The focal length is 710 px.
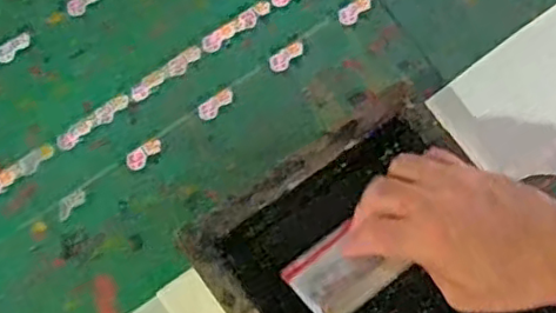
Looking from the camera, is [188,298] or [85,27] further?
[85,27]

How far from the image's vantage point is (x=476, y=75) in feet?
2.04

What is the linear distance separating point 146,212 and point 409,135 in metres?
0.23

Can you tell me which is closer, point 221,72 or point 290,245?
point 290,245

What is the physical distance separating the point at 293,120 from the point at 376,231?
0.18 meters

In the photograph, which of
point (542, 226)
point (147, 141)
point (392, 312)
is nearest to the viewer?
point (542, 226)

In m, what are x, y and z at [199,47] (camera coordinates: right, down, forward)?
(-0.070, -0.096, 0.642)

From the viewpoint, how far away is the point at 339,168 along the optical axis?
0.57 meters

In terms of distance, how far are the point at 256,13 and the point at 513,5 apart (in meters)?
0.23

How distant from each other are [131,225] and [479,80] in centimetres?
32.6

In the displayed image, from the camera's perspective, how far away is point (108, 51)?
664 mm

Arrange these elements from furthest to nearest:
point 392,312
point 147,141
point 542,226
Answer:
point 147,141 → point 392,312 → point 542,226

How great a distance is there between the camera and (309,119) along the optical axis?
623 millimetres

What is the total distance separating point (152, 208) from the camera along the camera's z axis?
60.3 cm

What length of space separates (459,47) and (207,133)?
0.24 metres

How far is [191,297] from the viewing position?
1.861 feet

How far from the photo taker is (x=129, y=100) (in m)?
0.63

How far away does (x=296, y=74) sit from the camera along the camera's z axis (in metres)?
0.64

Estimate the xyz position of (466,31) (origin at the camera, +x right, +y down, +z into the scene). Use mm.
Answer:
(172, -113, 651)

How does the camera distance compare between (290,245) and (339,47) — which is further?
(339,47)

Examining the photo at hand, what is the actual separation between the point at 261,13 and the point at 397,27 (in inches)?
4.88

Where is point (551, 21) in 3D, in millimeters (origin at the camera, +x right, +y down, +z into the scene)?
(244, -119, 634)

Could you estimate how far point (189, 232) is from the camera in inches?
21.59
